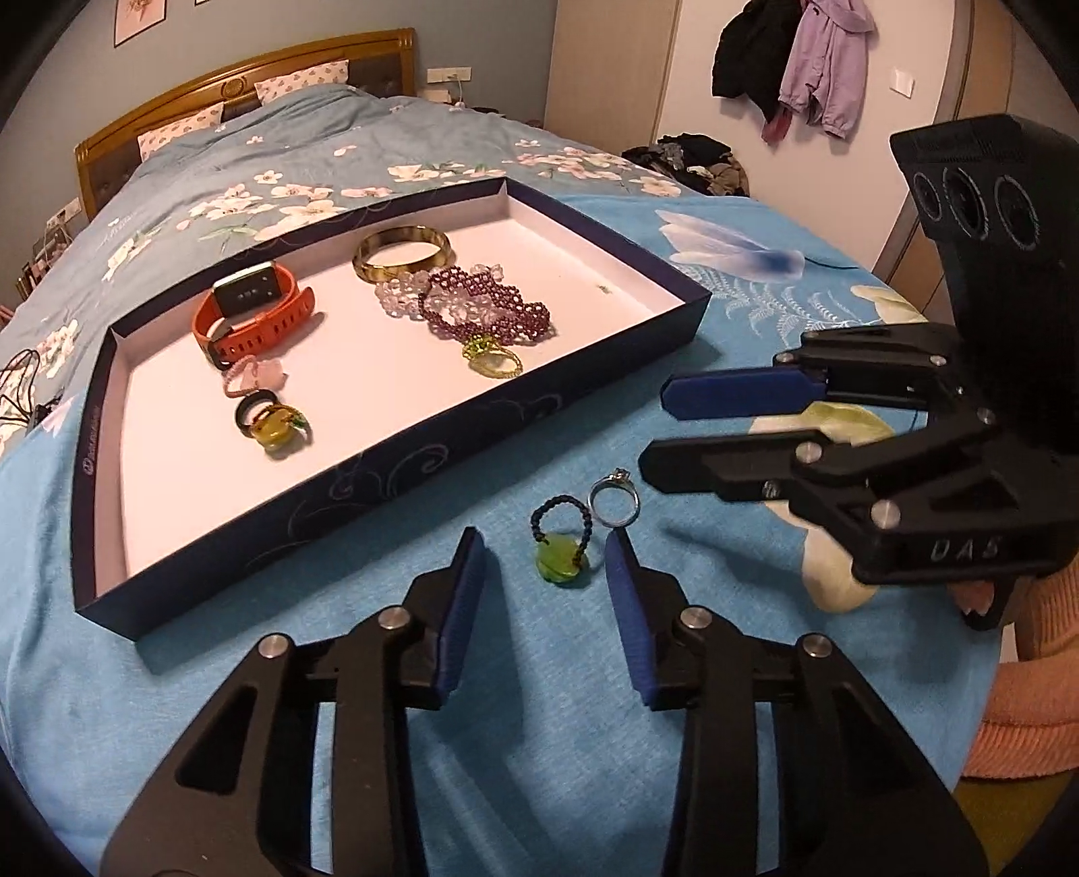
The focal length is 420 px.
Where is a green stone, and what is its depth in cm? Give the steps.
Position in the image: (556, 564)
Endpoints: (541, 576), (576, 541)
Apparent span = sqrt((576 - 541)^2 + (576 - 541)^2) = 49 px
Real span ≈ 1.5 cm
Depth = focal length * real span / apparent span = 420 * 1.5 / 49 = 12.9 cm
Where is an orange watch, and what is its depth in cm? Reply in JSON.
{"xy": [264, 285], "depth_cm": 18.5}
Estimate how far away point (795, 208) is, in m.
1.203
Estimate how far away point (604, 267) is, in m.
0.235
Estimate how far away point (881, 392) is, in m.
0.107
